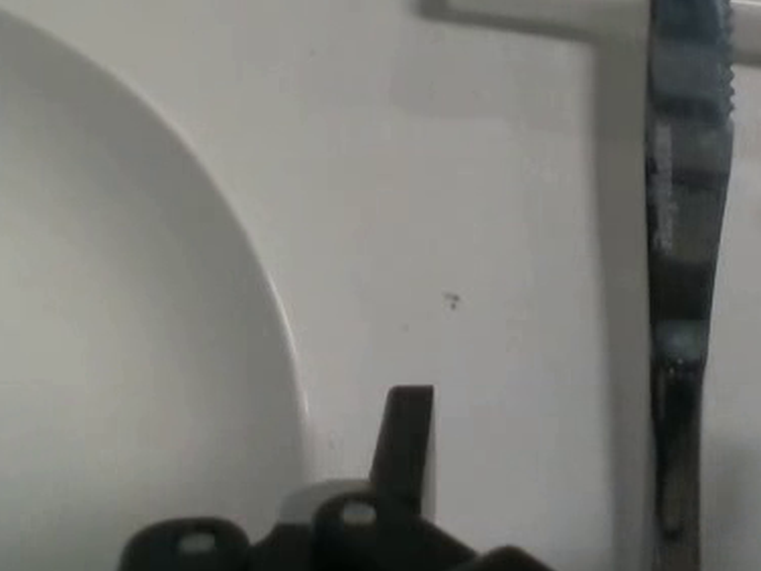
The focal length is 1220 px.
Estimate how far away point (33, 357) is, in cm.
22.6
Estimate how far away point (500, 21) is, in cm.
24.8
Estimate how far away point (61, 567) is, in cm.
22.2
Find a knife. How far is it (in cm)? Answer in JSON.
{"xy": [687, 79], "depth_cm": 23.3}
